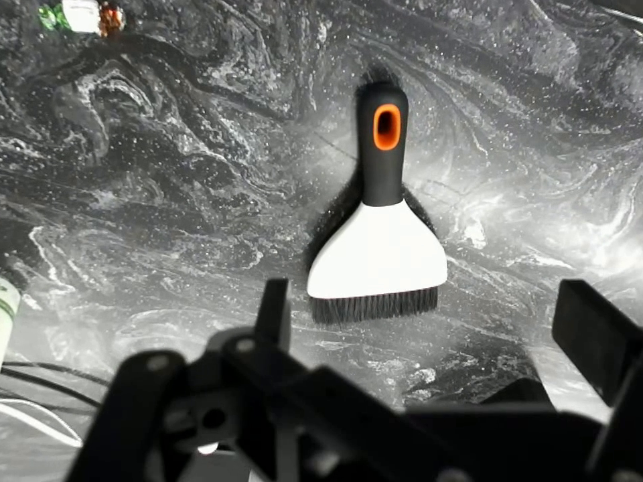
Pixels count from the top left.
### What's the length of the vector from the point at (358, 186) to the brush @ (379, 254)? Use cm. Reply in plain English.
approx 7.4 cm

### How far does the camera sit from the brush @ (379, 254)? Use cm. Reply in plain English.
The camera is 48.1 cm from the brush @ (379, 254).

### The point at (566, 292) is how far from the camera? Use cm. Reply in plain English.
15.2 cm from the camera.

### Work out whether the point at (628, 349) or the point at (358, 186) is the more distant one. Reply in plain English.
The point at (358, 186) sits farther back.

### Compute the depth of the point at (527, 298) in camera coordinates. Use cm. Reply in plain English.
It's roughly 60.6 cm from the lens.

